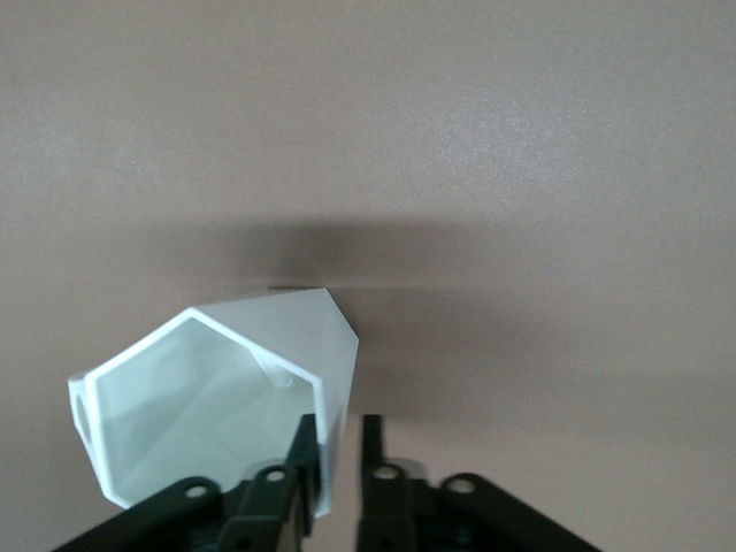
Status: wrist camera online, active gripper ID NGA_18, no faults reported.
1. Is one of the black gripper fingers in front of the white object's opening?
Yes, one black finger overlaps the opening of the white object.
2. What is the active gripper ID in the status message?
The active gripper ID is NGA_18.
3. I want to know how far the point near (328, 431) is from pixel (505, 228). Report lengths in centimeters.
Just about 12.8 centimetres.
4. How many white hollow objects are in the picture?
One
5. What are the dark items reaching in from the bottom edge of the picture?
Gripper fingers
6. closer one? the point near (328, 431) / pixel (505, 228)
That would be the point near (328, 431).
